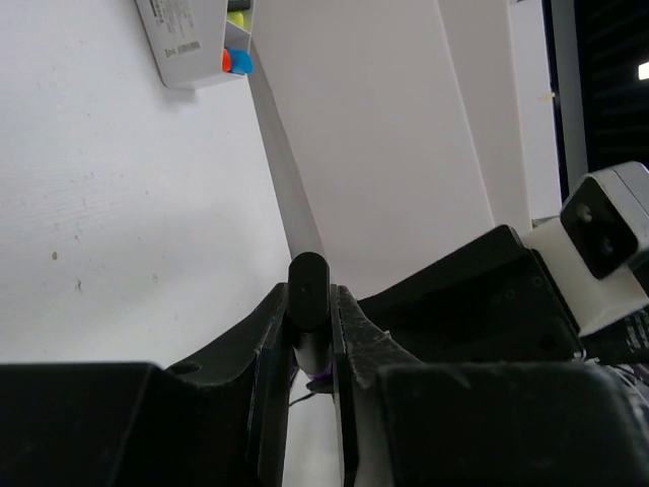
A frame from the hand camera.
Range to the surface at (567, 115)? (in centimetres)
367.6 centimetres

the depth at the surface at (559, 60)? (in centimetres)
355.1 centimetres

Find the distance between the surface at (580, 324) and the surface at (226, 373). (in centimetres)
18.6 centimetres

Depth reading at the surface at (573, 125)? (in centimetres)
369.9 centimetres

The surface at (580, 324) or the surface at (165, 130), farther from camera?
the surface at (165, 130)

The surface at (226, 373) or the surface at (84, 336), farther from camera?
the surface at (84, 336)

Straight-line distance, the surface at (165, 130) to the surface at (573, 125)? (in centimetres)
423.9 centimetres

